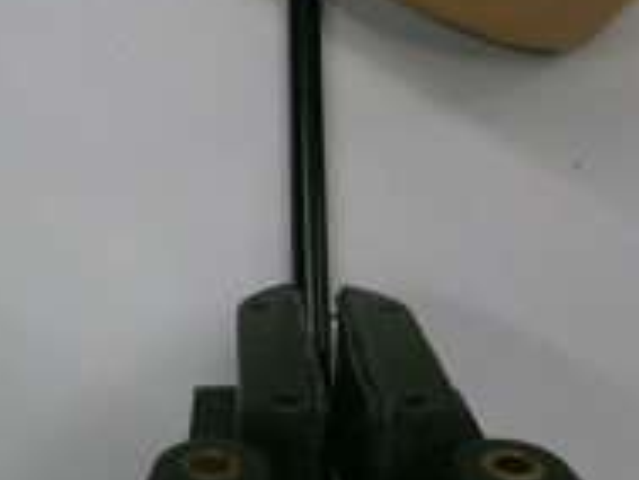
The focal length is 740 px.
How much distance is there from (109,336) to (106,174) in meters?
0.029

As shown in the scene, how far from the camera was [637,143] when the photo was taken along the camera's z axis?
0.432ft

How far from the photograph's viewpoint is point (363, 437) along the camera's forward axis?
79 mm

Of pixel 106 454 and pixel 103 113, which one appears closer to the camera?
pixel 106 454

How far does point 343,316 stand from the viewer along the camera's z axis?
0.306ft

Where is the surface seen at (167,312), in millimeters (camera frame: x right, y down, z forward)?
(-24, 12, 115)

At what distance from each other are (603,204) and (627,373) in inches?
1.13

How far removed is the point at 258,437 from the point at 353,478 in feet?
0.055

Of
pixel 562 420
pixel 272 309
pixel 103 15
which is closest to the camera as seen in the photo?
pixel 272 309

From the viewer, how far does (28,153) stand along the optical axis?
0.409 feet

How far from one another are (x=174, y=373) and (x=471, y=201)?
0.185 feet

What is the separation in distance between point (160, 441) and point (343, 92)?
0.067 meters

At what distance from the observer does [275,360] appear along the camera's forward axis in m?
0.080

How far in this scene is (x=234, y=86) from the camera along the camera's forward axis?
0.433 feet

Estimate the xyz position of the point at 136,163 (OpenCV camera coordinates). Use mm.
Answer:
(-31, -13, 125)

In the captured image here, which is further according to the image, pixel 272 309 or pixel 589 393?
pixel 589 393

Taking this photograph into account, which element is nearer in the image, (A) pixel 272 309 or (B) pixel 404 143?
(A) pixel 272 309

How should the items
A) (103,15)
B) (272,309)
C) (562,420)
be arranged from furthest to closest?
(103,15) → (562,420) → (272,309)

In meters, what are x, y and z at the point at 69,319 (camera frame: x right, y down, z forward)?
(-0.040, 0.013, 0.113)

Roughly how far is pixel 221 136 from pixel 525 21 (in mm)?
53

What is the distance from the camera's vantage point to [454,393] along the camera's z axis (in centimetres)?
7.6

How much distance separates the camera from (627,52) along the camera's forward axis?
13.9cm

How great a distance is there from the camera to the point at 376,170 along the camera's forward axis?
0.416ft
